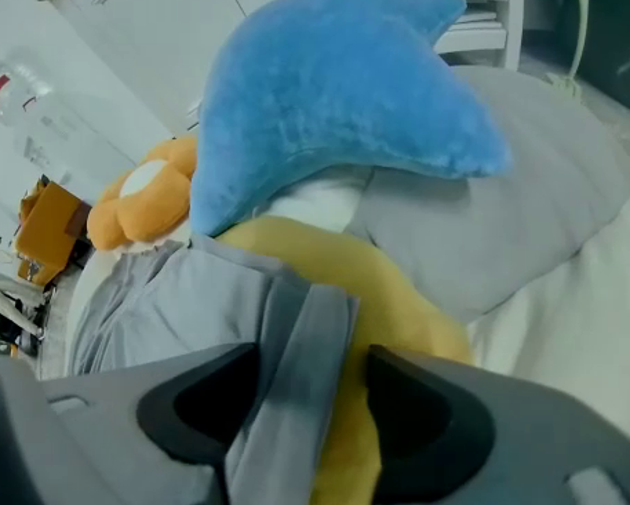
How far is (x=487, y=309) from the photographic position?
11.0 centimetres

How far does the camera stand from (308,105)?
111 millimetres

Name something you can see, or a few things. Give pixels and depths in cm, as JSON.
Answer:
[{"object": "blue plush toy", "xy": [338, 97], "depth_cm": 10.1}, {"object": "yellow cushion", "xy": [421, 320], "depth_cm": 11.8}]

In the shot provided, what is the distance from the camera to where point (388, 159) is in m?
0.11

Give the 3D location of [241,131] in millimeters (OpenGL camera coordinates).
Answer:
(-53, 87, -133)

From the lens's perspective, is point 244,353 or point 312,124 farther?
point 312,124

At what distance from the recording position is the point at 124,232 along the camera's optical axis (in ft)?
0.90

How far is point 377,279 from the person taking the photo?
134mm

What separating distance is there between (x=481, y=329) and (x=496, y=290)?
0.03m

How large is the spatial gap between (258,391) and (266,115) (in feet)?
0.54

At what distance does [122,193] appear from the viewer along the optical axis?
29.4 cm

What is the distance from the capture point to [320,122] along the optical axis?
11.4 cm

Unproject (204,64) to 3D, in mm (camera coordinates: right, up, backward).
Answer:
(-247, 424, -334)

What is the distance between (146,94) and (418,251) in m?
0.67

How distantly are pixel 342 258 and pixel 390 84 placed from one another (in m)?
0.11

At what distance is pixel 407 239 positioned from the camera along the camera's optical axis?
0.15 meters

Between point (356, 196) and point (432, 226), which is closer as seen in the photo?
point (432, 226)

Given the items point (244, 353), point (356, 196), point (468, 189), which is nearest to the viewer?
point (244, 353)
